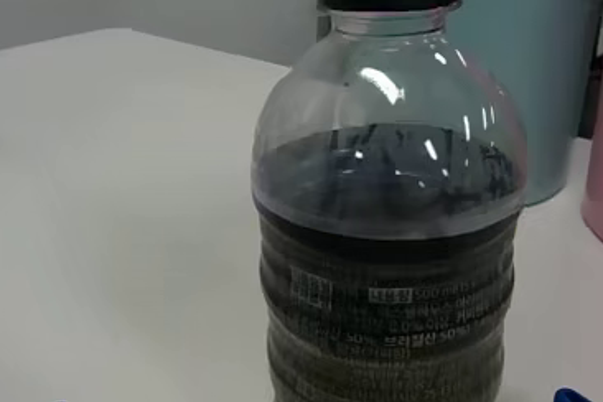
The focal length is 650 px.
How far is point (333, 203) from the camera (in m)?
0.138
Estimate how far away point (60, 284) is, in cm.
34.2
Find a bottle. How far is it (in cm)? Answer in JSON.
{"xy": [389, 196], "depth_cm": 13.5}
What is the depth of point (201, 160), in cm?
47.9
